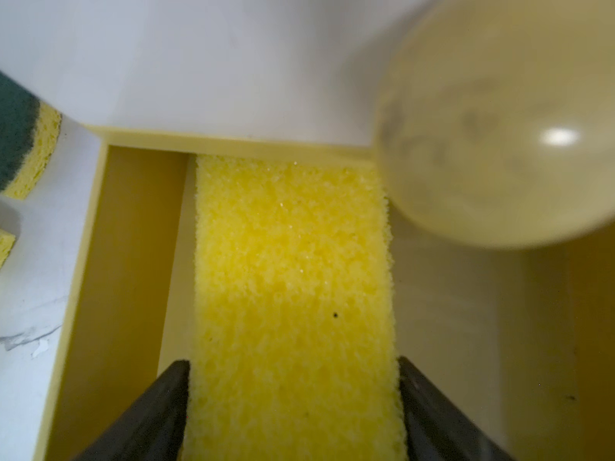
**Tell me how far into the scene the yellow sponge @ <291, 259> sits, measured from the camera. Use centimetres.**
Roughly 8.7 cm from the viewpoint.

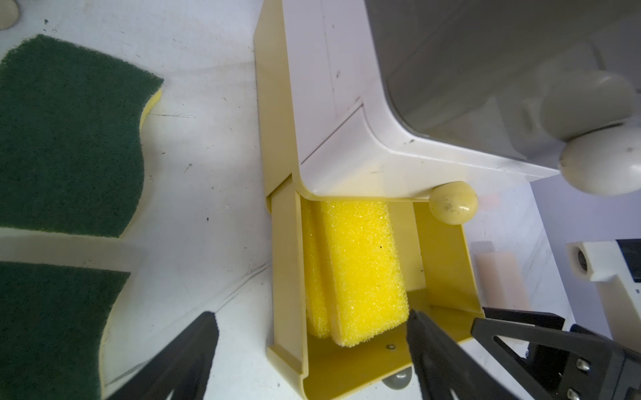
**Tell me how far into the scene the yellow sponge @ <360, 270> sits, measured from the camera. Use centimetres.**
Roughly 17.9 cm from the viewpoint.

